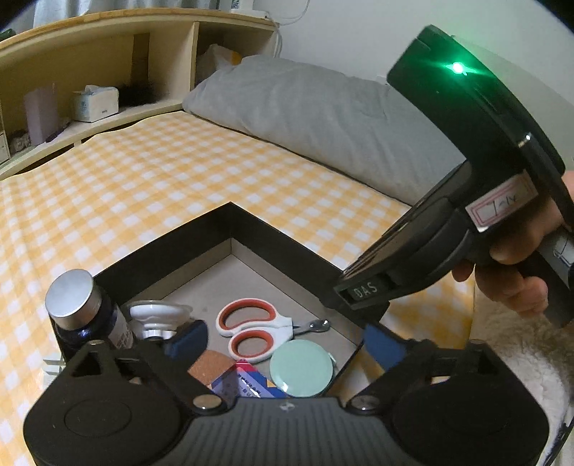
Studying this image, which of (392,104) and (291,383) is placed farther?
(392,104)

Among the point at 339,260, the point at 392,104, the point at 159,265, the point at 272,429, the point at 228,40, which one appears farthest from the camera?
the point at 228,40

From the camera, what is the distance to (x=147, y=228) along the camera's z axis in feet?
0.975

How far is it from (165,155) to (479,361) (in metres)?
0.506

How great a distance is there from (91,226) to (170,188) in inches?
5.09

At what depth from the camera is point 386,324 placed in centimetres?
24.8

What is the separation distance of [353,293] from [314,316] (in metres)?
0.119

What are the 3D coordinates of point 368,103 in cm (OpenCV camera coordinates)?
(18.6, -35.6, 50.3)

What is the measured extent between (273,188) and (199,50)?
29.47 inches

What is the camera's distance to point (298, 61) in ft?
2.350

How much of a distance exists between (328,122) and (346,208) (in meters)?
0.192

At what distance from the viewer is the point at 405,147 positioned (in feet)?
1.382

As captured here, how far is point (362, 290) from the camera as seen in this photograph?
12.5 centimetres

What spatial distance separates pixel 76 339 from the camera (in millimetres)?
124

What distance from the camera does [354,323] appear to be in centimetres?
21.7

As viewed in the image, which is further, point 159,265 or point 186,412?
point 159,265

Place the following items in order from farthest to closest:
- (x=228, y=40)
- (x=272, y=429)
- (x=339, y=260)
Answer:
1. (x=228, y=40)
2. (x=339, y=260)
3. (x=272, y=429)

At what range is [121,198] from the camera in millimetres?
322

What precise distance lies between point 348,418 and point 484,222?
0.271 ft

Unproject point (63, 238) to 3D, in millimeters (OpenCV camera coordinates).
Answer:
(-285, -30, 255)

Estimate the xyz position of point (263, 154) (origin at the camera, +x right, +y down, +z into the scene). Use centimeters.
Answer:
(-4.2, -20.7, 48.6)

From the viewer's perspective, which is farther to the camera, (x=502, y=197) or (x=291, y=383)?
(x=291, y=383)

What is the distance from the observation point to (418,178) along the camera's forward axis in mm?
403
